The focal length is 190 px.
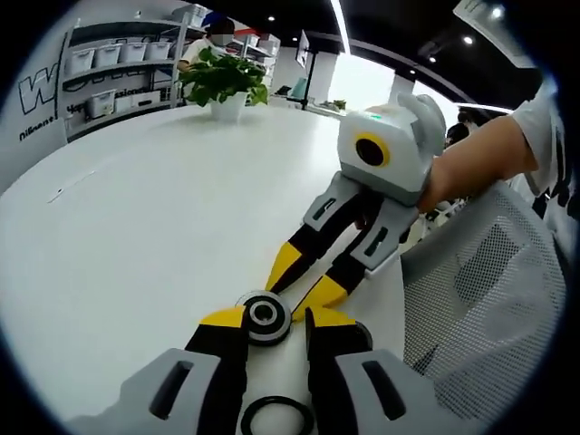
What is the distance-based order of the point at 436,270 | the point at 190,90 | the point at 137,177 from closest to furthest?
the point at 436,270 < the point at 137,177 < the point at 190,90

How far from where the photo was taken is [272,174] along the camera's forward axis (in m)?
0.337

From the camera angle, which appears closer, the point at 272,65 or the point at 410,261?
the point at 410,261

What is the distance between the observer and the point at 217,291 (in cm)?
14.8

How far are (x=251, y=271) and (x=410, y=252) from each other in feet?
0.724

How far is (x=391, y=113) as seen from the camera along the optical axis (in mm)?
101

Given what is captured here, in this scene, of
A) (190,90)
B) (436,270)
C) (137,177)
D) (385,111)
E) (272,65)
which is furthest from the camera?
(272,65)

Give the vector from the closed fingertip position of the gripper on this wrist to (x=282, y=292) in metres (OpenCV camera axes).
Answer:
(-0.007, 0.005, 0.045)

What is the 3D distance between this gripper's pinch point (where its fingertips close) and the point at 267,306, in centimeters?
2.0

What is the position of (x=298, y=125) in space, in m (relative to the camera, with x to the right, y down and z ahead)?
(0.054, -0.432, 0.799)

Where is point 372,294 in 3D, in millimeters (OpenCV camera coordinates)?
(90, 78, 175)

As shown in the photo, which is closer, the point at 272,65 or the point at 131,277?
the point at 131,277

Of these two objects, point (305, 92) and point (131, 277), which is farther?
point (305, 92)

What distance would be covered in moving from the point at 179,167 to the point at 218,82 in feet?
1.504

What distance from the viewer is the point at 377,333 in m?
0.140

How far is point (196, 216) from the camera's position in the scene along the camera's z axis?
0.702 feet

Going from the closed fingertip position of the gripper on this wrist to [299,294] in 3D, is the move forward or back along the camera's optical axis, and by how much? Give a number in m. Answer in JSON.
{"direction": "forward", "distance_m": 0.047}

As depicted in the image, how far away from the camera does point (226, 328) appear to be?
0.266 feet

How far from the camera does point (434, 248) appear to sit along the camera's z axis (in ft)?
0.659

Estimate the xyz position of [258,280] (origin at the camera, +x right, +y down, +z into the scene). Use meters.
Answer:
(-0.025, 0.054, 0.166)

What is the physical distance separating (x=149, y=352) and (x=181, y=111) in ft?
3.657

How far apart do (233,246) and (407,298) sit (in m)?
0.224

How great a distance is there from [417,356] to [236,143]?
532 mm

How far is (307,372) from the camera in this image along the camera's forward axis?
0.107 metres

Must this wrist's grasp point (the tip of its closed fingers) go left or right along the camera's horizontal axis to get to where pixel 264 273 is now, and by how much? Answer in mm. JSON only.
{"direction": "left", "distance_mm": 25}

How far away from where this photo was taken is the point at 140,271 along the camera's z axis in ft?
0.455

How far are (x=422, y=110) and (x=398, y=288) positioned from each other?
0.186 m
